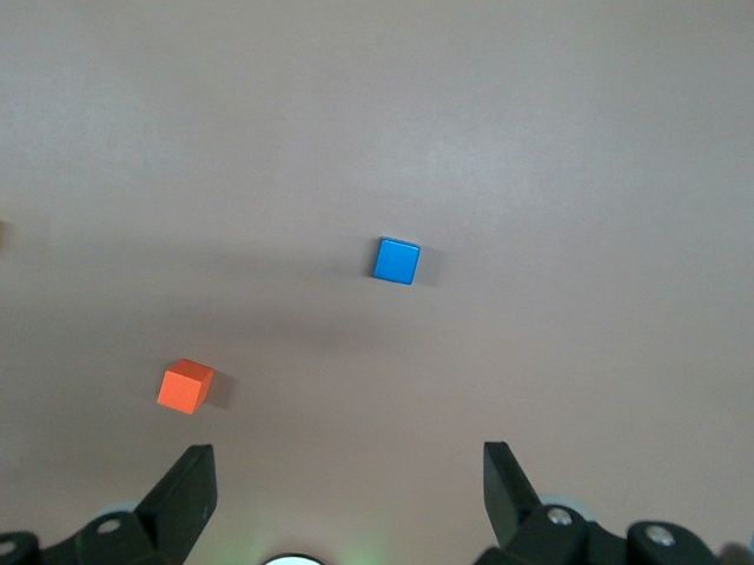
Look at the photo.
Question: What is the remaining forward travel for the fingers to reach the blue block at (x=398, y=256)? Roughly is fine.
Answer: 42 cm

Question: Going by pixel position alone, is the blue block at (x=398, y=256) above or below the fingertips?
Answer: Above

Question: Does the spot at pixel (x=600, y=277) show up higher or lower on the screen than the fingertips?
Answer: Higher

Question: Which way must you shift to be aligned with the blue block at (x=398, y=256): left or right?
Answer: Right

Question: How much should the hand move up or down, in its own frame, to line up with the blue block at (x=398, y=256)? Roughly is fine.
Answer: Up 5 cm

